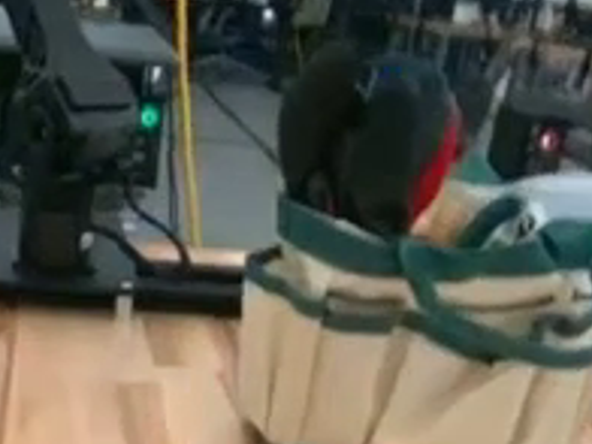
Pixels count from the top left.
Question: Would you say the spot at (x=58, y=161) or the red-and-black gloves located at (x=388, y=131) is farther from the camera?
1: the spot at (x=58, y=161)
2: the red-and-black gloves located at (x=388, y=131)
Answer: 1: the spot at (x=58, y=161)

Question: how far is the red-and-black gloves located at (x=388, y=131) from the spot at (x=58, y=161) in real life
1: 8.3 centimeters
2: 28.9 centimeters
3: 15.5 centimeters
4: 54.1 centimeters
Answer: 2: 28.9 centimeters

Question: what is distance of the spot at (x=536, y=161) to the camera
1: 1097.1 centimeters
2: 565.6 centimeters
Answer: 2: 565.6 centimeters

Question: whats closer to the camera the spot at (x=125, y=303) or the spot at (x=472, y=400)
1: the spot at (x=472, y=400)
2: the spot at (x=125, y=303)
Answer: 1: the spot at (x=472, y=400)

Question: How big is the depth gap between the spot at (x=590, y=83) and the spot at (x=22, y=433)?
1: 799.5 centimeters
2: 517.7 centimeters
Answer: 2: 517.7 centimeters

